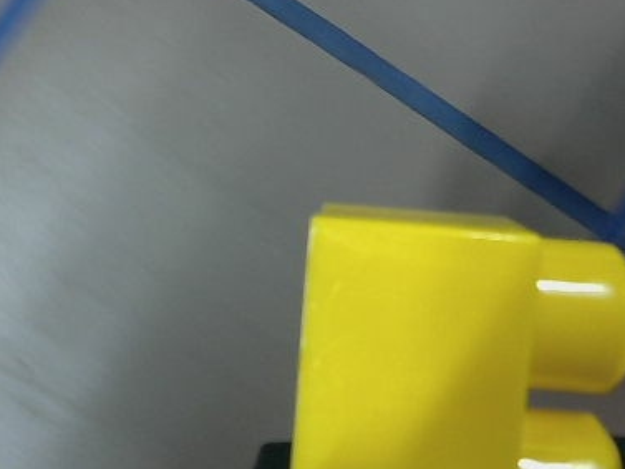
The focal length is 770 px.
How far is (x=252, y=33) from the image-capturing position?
0.979 feet

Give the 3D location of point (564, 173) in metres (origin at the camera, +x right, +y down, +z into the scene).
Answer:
(0.106, -0.026, 0.315)

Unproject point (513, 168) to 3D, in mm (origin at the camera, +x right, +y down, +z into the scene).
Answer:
(83, -28, 313)

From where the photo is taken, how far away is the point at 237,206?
1.005 feet

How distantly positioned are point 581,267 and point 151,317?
0.664ft

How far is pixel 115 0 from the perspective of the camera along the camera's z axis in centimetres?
29.3

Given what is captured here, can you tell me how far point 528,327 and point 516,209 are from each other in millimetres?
194

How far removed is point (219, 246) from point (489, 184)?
0.113m

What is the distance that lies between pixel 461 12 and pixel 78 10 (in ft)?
0.482

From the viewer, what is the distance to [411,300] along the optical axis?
13.1 centimetres

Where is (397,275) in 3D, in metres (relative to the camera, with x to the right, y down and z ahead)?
(0.014, 0.007, 0.130)

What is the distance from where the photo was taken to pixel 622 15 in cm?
31.0

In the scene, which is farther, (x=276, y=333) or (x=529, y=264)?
(x=276, y=333)

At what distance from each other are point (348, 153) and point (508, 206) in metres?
0.071

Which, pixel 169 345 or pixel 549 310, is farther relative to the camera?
pixel 169 345

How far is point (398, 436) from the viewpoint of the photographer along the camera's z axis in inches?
5.22

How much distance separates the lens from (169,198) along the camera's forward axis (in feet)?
0.997

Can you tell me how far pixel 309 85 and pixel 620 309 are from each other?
18.8 cm

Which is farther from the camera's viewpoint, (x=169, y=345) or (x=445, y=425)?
(x=169, y=345)

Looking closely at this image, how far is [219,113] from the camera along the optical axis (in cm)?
30.1

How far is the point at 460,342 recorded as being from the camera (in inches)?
5.15
